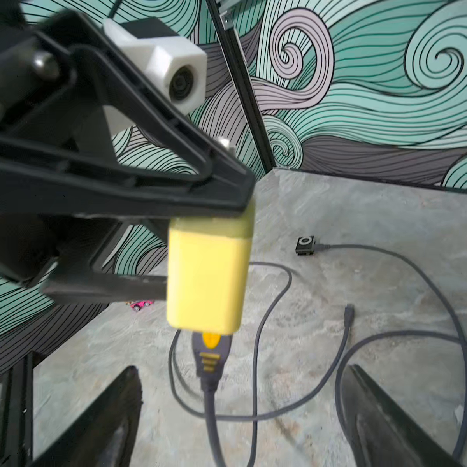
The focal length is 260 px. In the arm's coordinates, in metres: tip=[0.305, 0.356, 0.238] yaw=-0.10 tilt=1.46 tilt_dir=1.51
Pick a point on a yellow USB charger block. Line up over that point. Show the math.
Yellow USB charger block: pixel (206, 279)
Where the gripper would land: below the picture
Gap right in the picture ≈ 0.002 m
Gap up in the picture ≈ 0.012 m
Picture right, in the arm's axes = (cos(yaw), sin(yaw)) = (cos(-0.10), sin(-0.10)) = (0.995, -0.100)
Picture up, in the arm's axes = (-sin(yaw), cos(yaw)) = (0.100, 0.995)
Move = gap right × picture right + gap up × picture up = 0.002 × (0.995, -0.100) + 0.012 × (0.100, 0.995) = (0.003, 0.012) m
Target = tip + move = (0.305, 0.356) + (0.003, 0.012) = (0.308, 0.368) m
Distance to move = √(0.003² + 0.012²) = 0.012 m
Lined up before moving (within 0.02 m)? 0.012 < 0.02, so yes
